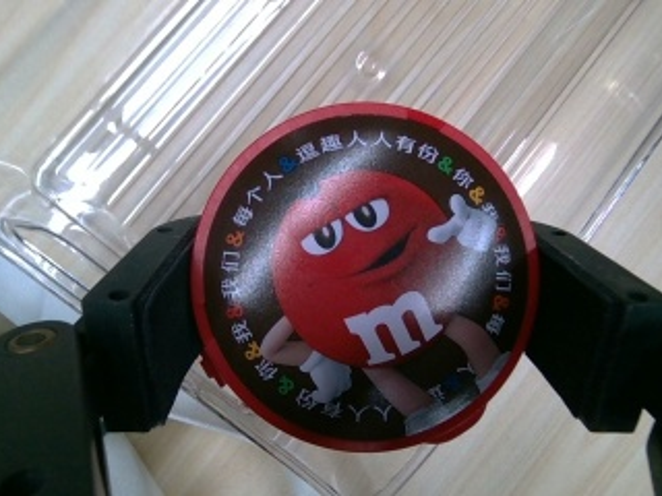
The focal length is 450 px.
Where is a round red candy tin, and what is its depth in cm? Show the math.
Location: (365, 282)
Opposite edges: (364, 104), (364, 449)
Span in the image = 449 - 104 = 345 px
Actual span ≈ 6.5 cm
Distance from the camera = focal length · actual span / span in the image = 450 · 6.5 / 345 = 8.5 cm
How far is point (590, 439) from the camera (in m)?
0.205
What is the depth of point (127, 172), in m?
0.183
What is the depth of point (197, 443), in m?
0.183
